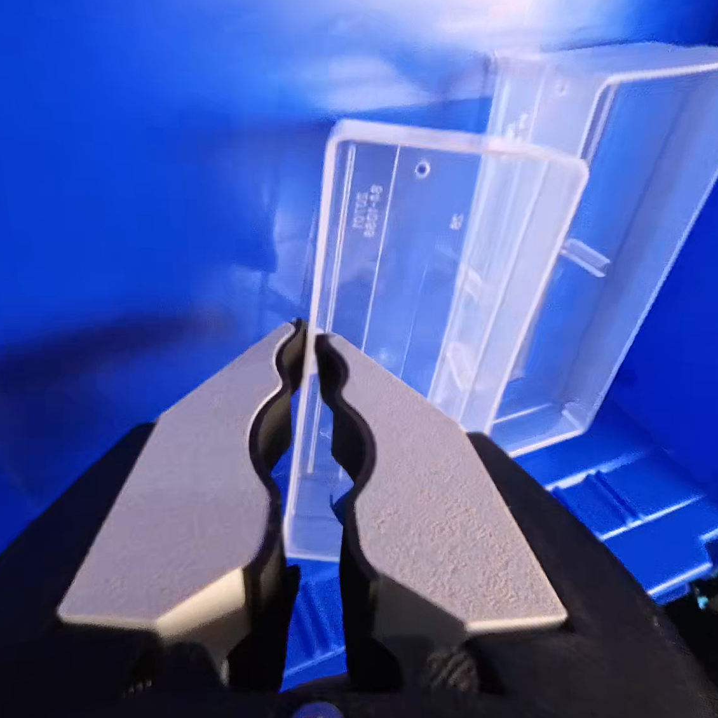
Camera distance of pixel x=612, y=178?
7.3 inches.
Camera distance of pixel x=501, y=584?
2.8 inches.
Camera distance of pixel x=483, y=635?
2.5 inches.
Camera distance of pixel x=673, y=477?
9.4 inches.
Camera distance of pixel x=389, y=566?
2.8 inches.
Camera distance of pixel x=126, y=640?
2.3 inches.
